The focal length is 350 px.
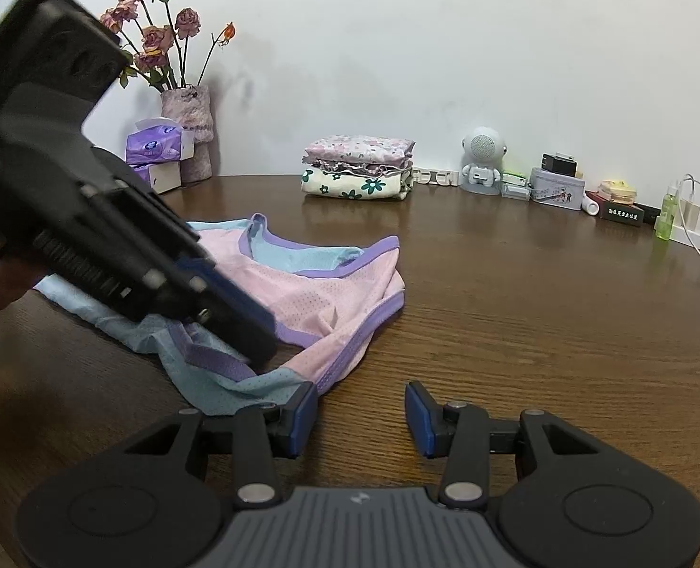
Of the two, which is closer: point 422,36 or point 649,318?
point 649,318

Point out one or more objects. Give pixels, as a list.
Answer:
- bottle (665, 215)

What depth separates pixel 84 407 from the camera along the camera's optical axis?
15.8 cm

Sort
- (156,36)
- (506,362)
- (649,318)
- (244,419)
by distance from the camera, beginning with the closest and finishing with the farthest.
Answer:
(244,419), (506,362), (649,318), (156,36)

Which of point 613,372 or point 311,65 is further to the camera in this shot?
point 311,65

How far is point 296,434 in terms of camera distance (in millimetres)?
94

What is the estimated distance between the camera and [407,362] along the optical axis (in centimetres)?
20.2

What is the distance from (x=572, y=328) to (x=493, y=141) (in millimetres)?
481

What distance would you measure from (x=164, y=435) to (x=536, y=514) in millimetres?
84

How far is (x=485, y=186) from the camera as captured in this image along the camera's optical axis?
637 millimetres

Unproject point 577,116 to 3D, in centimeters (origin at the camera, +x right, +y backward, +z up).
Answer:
(46.9, -56.5, 35.9)

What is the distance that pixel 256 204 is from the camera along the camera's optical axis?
544mm

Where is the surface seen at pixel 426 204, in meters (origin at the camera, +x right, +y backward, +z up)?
(0.119, -0.532, 0.124)

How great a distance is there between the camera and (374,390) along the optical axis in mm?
182

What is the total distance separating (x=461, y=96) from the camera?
63.3 centimetres

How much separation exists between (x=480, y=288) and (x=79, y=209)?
11.12 inches

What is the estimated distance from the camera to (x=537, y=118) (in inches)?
23.63

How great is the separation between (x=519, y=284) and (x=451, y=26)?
60.7 cm
